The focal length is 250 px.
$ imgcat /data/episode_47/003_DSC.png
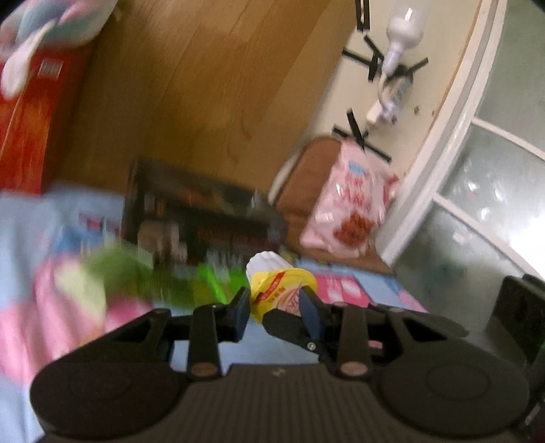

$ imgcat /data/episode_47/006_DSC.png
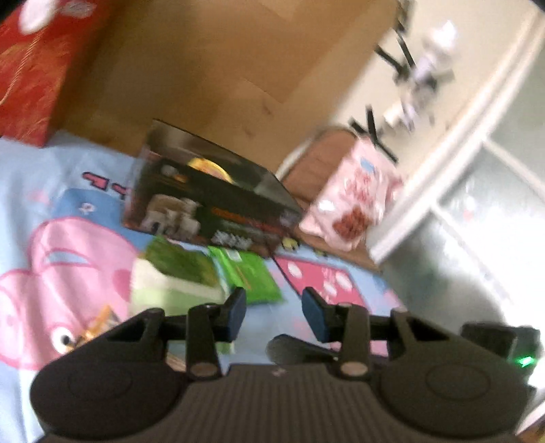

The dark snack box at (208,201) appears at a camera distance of 24 cm.
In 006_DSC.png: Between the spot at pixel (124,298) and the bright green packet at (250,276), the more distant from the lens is the bright green packet at (250,276).
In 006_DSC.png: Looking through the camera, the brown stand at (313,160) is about 51 cm away.
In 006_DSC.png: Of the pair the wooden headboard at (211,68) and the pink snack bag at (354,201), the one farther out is the pink snack bag.
